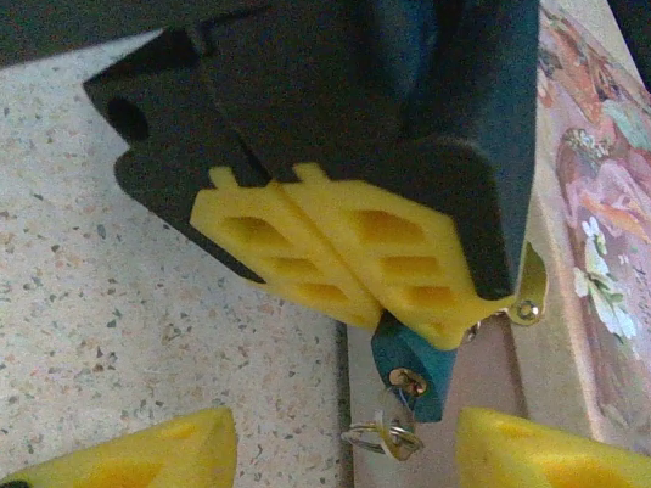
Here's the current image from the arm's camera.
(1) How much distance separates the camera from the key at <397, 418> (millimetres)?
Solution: 96
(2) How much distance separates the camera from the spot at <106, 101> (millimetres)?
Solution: 57
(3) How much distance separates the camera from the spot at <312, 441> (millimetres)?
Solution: 161
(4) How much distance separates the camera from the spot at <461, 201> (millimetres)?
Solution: 51
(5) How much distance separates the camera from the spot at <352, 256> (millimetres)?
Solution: 68
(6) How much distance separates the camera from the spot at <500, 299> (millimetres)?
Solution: 71
